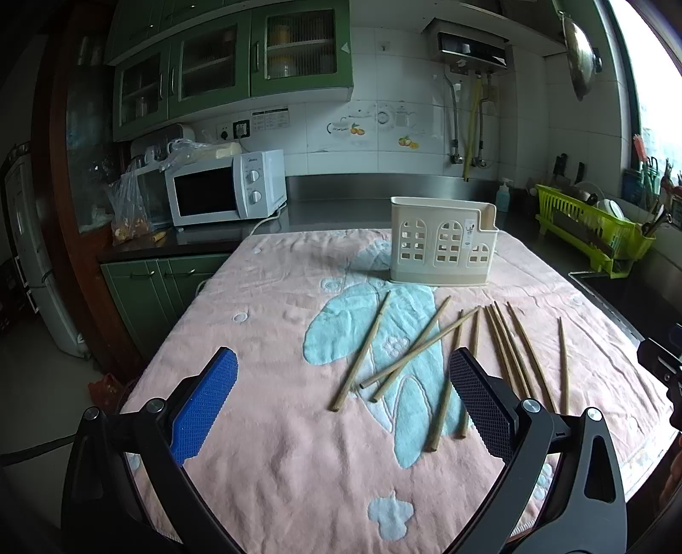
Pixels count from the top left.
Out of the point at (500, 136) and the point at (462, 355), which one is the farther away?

The point at (500, 136) is the farther one.

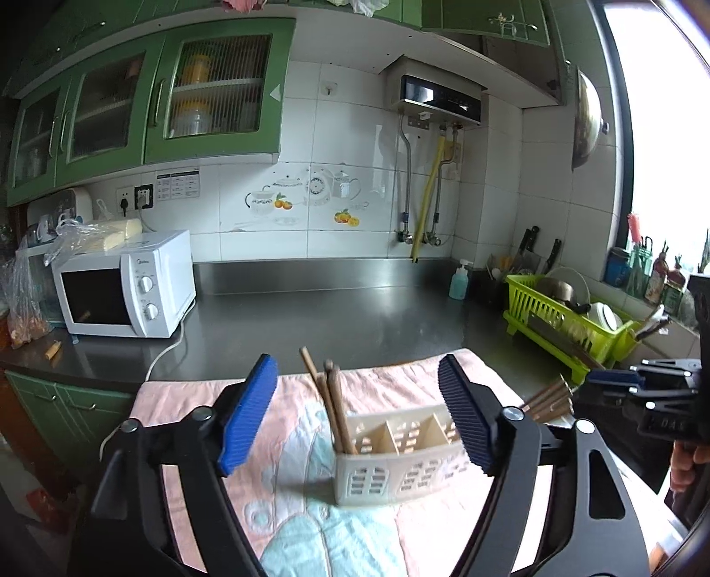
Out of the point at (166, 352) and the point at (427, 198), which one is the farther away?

The point at (427, 198) is the farther one.

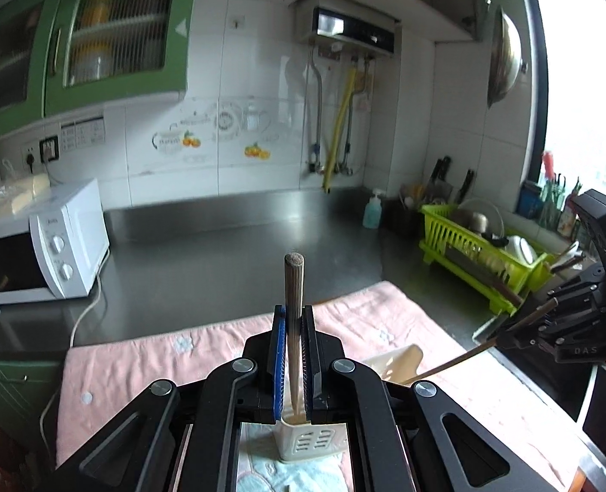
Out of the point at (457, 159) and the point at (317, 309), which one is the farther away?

The point at (457, 159) is the farther one.

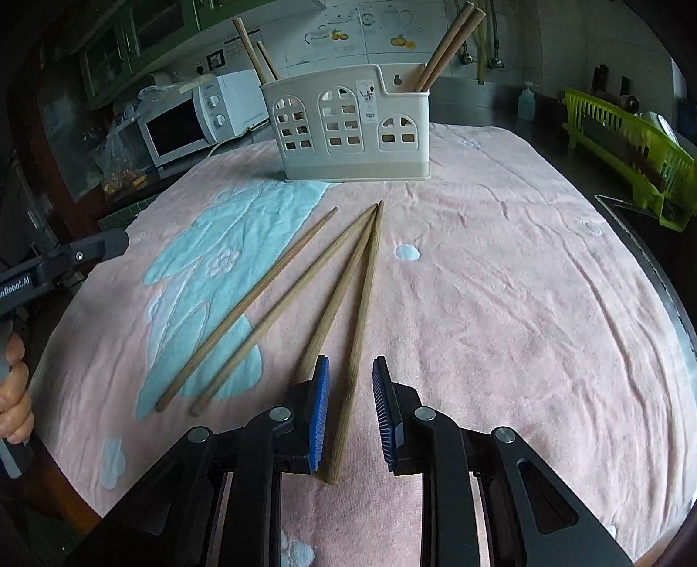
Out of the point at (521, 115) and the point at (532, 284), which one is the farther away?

The point at (521, 115) is the farther one.

